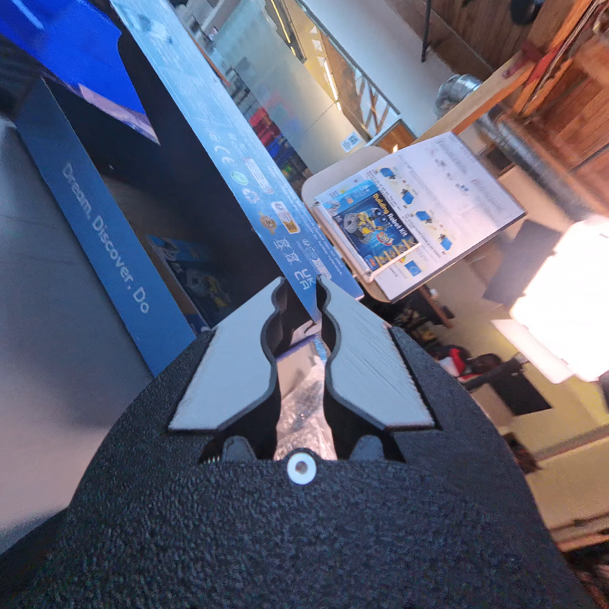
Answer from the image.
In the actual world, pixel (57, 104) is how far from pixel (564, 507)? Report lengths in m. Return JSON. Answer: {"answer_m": 5.61}
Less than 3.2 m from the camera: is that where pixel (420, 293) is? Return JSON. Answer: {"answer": true}
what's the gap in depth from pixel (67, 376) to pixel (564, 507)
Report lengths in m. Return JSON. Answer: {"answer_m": 3.22}
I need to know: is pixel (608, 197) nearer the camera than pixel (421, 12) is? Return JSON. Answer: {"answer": true}
